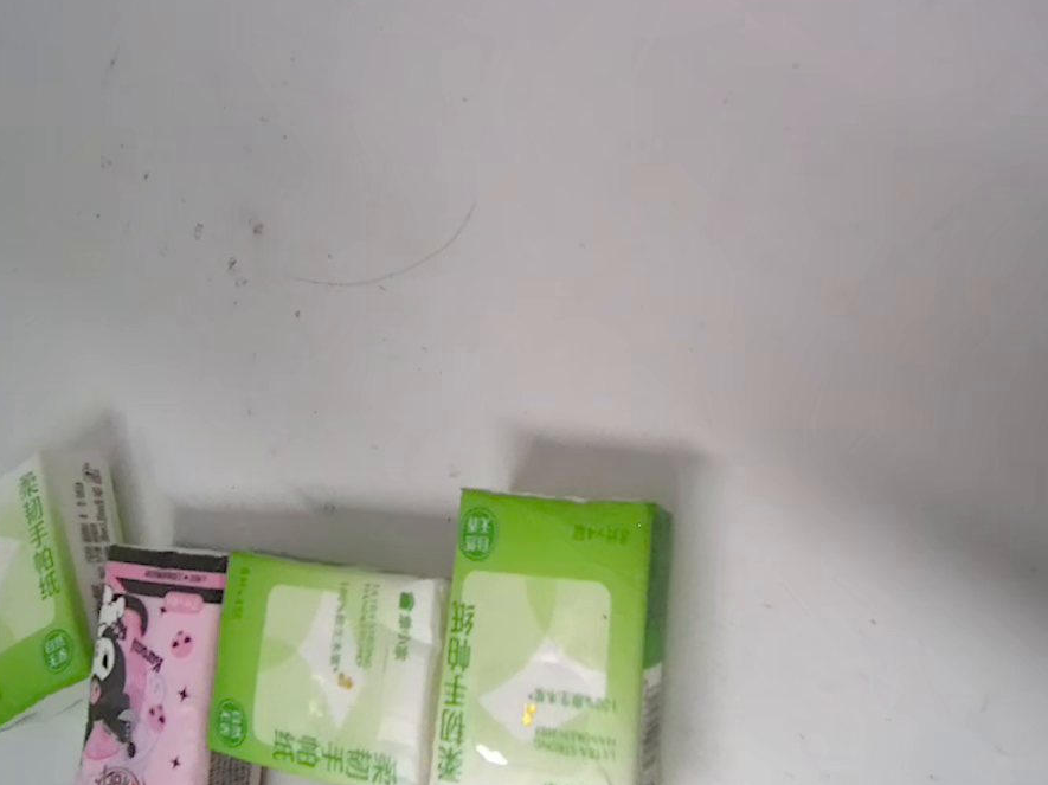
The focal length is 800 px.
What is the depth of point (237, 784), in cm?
23.3
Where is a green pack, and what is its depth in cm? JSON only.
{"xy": [328, 631], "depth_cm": 20.8}
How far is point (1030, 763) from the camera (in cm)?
17.2
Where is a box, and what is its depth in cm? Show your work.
Position in the image: (550, 696)
Edges: (443, 658), (662, 675)
Span in the image = sqrt((662 - 443)^2 + (675 - 658)^2) = 220 px
Actual span: about 5.3 cm
Depth = focal length * actual span / span in the image = 800 * 5.3 / 220 = 19.3 cm
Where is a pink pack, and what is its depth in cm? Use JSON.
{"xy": [155, 774], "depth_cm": 22.5}
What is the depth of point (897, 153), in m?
0.196
